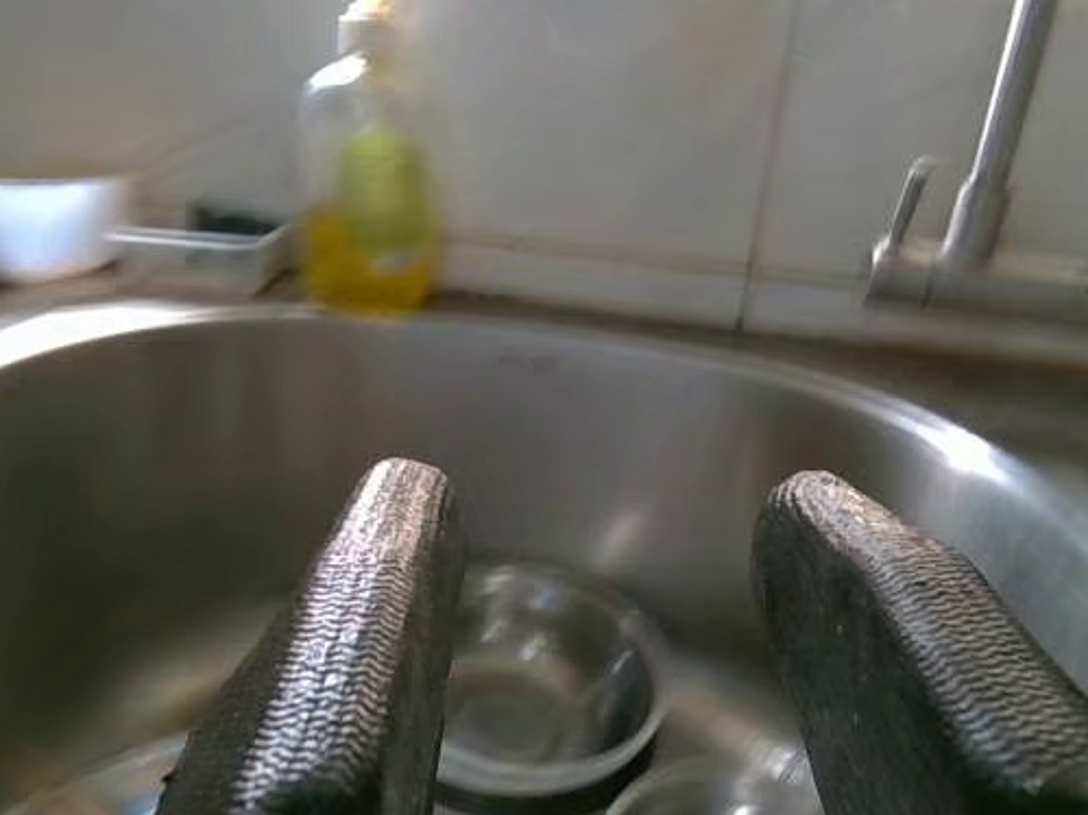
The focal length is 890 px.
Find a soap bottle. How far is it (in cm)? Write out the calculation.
Position in the image: (367, 238)
Endpoints: (301, 118), (417, 118)
Size in pixels = 417 - 301 = 116 px
Physical size ≈ 6.4 cm
Distance = focal length · physical size / size in pixels = 890 · 6.4 / 116 = 49.1 cm
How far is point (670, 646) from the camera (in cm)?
50.5
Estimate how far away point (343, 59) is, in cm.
46.3
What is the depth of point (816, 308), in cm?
52.5
